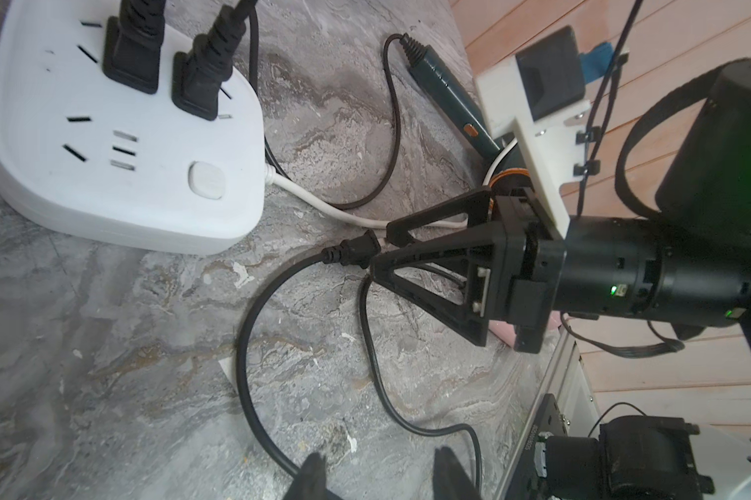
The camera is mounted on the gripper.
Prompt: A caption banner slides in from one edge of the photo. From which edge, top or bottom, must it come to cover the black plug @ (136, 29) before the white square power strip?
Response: top

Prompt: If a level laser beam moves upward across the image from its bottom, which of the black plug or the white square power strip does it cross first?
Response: the white square power strip

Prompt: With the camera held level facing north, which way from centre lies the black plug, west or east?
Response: west

